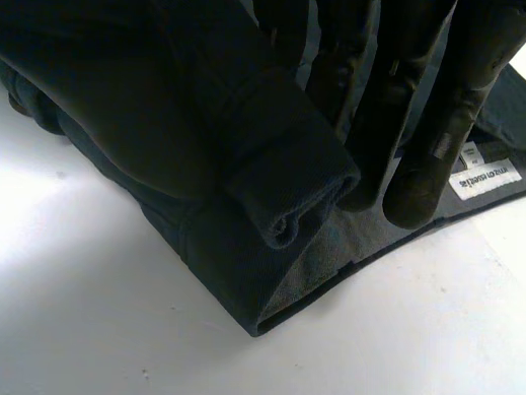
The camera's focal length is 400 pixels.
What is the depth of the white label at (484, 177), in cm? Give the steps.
Physical span ≈ 1.7 cm
Edge pixels: (481, 166), (489, 191)
Span in the image = √((489 - 481)² + (191 - 166)²) = 26 px
Depth = focal length · physical span / span in the image = 400 · 1.7 / 26 = 26.2 cm
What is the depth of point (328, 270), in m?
0.171
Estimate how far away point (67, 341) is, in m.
0.129
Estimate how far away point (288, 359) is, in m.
0.150
